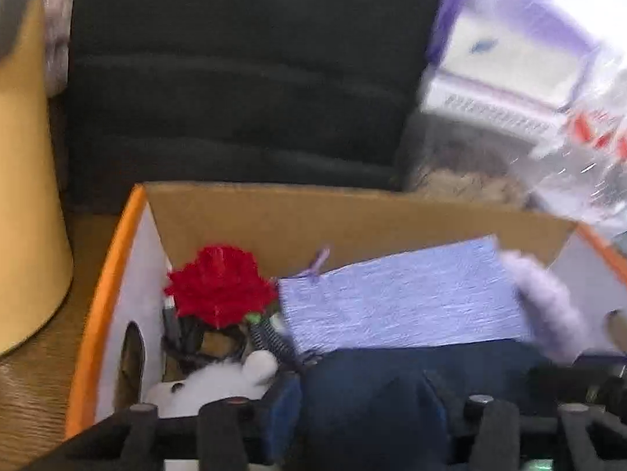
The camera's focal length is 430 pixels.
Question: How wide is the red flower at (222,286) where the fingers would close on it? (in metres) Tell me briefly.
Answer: roughly 0.052 m

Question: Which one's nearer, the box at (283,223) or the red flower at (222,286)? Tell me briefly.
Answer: Going with the red flower.

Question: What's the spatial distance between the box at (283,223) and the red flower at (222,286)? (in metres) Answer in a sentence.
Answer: I get 0.058 m.

